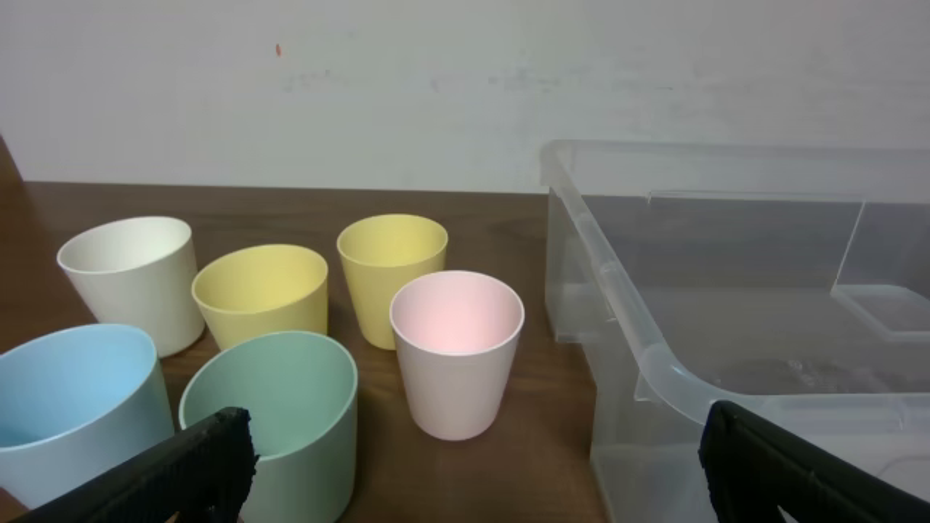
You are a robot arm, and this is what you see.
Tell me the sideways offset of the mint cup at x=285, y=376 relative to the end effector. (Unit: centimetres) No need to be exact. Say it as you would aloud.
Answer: left by ten centimetres
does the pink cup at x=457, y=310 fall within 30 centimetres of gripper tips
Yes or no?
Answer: yes
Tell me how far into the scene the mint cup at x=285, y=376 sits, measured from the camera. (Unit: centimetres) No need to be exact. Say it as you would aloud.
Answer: twenty-five centimetres
